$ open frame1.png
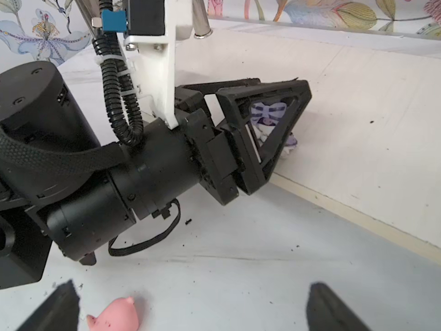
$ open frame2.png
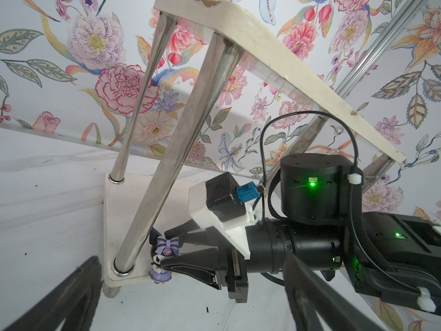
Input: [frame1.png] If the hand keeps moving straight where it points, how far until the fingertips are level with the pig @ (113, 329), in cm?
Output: 9.1 cm
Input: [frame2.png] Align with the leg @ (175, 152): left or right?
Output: Left
